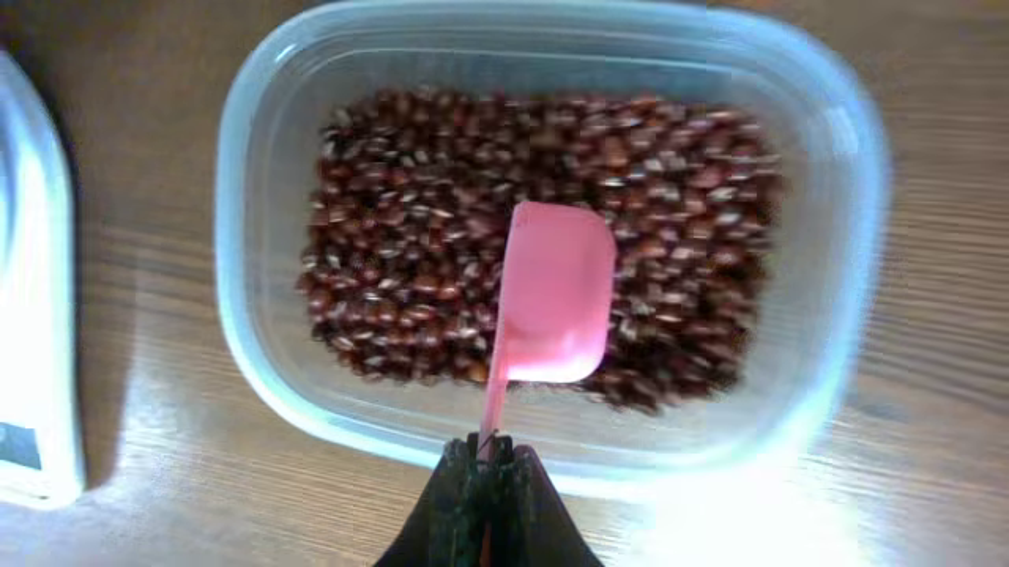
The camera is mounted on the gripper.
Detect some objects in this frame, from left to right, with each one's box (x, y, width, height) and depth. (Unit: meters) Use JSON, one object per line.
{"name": "white plastic device", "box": [0, 52, 85, 457], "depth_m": 0.234}
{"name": "clear plastic container", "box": [216, 2, 673, 496], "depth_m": 0.109}

